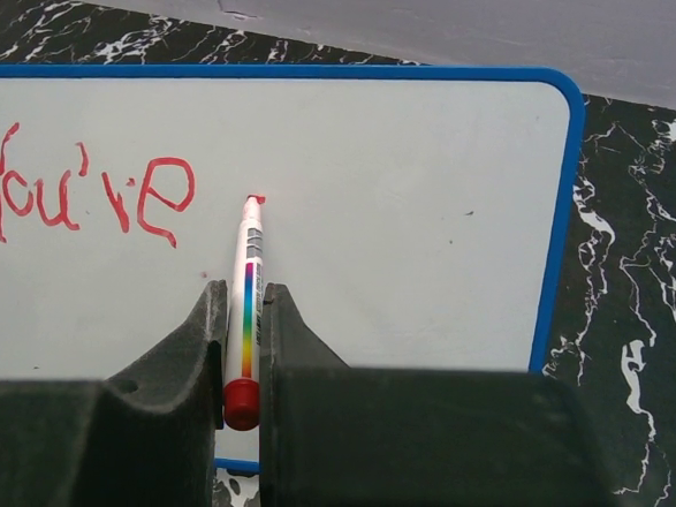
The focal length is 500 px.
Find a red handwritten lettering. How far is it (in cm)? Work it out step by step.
Pixel: (161, 161)
Endpoints: (140, 190), (187, 206)
Size in pixels = √((187 - 140)² + (206 - 190)²) = 50 px
Actual size ≈ 2.4 cm
Distance = focal length × actual size / size in pixels = 500 × 2.4 / 50 = 24.0 cm
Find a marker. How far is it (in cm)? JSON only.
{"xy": [245, 282], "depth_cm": 15.5}
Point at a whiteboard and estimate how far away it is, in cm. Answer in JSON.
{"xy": [409, 161], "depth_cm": 21.6}
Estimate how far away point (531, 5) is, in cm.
47.2
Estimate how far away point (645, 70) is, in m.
0.465
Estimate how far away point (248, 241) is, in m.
0.184
